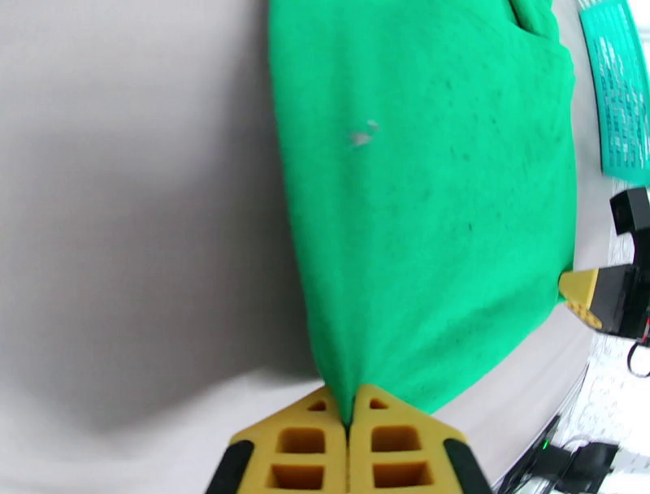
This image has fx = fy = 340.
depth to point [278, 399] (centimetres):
11
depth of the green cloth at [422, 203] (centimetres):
13
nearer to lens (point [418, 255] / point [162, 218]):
point [162, 218]
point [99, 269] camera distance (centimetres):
7
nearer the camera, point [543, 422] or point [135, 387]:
point [135, 387]
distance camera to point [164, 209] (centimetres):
8
